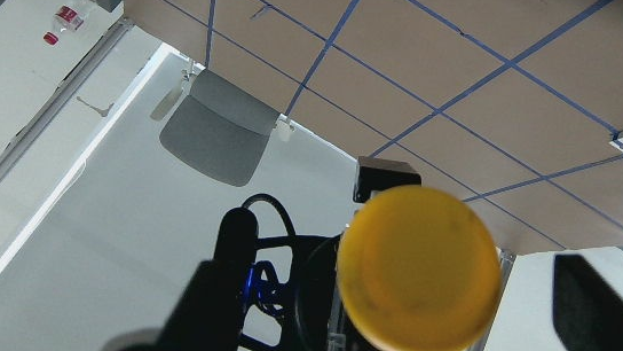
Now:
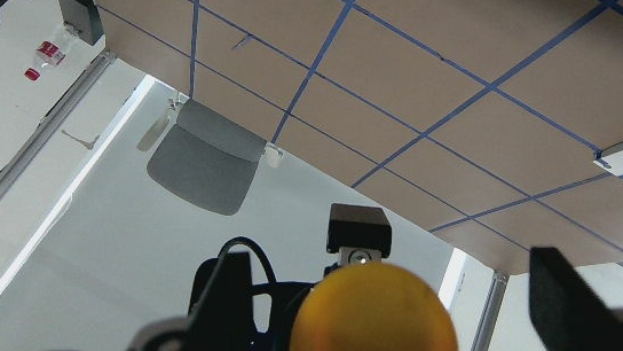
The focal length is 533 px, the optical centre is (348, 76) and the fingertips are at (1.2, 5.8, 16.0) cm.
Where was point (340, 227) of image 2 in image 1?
[370, 174]
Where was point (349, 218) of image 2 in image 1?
[378, 167]
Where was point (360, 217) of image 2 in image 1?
[388, 167]
